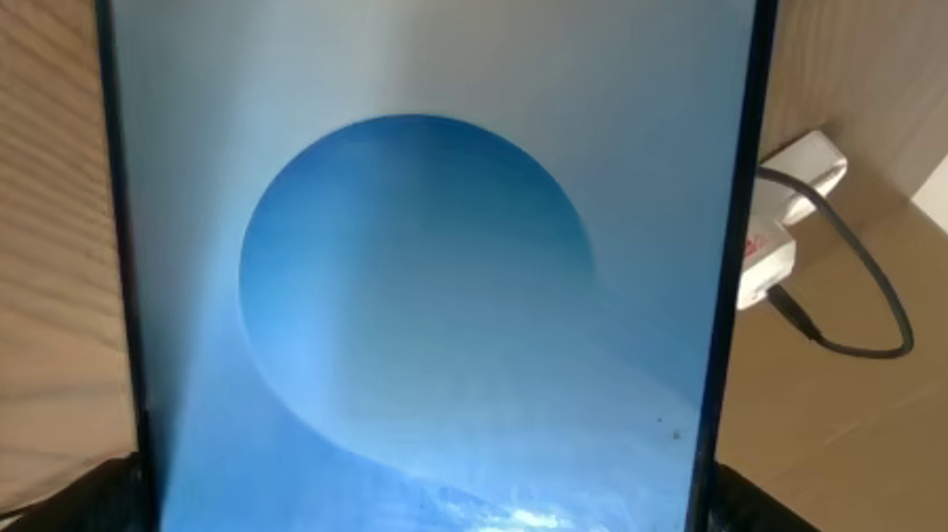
Query: Distance, please: fingertips to the phone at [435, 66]. Report lengths in inches. Answer in JSON.
Result: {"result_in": 2.3}
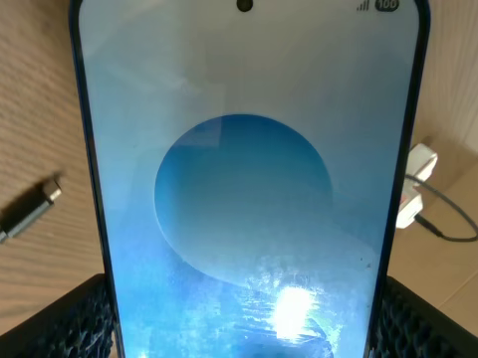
Query: Distance, please: fingertips to the phone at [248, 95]. Report lengths in inches. Answer in JSON.
Result: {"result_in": 2.3}
